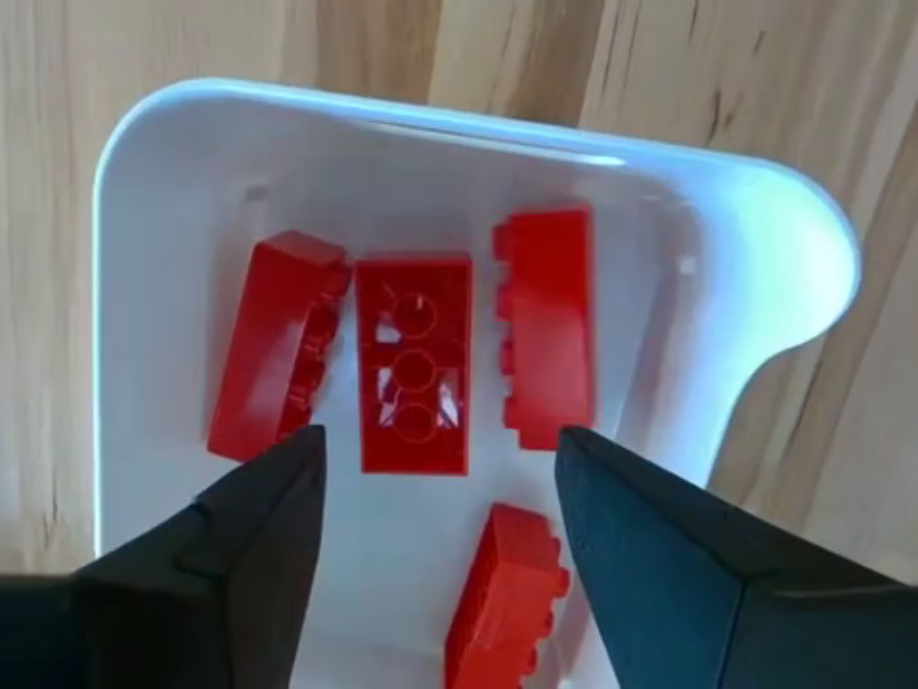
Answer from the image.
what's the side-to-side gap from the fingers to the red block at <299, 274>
For the red block at <299, 274>: 1.4in left.

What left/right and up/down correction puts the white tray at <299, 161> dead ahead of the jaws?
The offset is 1.5in left and 1.8in up.

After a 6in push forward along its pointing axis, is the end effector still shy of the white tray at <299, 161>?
No.

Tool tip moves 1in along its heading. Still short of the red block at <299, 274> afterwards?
Yes.

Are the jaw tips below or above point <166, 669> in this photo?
The jaw tips appear above point <166, 669> in the photo.

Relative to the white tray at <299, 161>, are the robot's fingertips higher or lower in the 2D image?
In the 2D image, the robot's fingertips appear lower than the white tray at <299, 161>.

